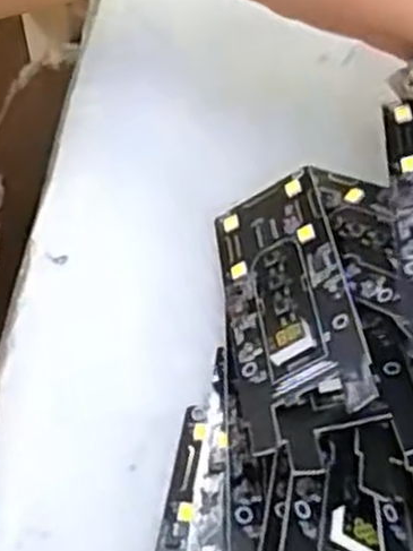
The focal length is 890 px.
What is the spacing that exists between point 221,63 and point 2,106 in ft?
1.220

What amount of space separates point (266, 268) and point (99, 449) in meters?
0.075

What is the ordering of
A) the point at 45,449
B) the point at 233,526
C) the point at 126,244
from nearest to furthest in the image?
the point at 233,526 → the point at 45,449 → the point at 126,244

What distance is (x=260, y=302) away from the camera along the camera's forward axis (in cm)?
26.6

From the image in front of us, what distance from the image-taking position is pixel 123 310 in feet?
0.965

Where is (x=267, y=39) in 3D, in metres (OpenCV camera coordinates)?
(0.024, -0.093, 0.342)

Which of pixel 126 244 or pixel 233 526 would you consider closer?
pixel 233 526

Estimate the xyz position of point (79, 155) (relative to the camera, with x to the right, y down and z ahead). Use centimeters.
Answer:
(-4.5, -4.3, 31.5)

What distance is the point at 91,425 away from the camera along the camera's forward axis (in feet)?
0.917

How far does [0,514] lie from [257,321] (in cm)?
9.4

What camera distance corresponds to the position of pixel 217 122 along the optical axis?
1.065 feet

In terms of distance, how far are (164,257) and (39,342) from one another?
0.050m

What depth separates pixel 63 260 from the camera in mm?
299

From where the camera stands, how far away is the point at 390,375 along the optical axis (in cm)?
24.4

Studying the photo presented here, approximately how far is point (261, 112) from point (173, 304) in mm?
84

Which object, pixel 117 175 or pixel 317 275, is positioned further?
pixel 117 175

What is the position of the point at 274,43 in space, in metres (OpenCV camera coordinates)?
(0.027, -0.091, 0.340)

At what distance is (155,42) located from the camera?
1.093 feet

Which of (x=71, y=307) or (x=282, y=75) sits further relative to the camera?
(x=282, y=75)

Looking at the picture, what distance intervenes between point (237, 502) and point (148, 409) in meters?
0.045

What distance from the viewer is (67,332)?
0.954ft

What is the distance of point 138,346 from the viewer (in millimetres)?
289

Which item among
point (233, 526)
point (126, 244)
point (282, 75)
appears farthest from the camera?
point (282, 75)
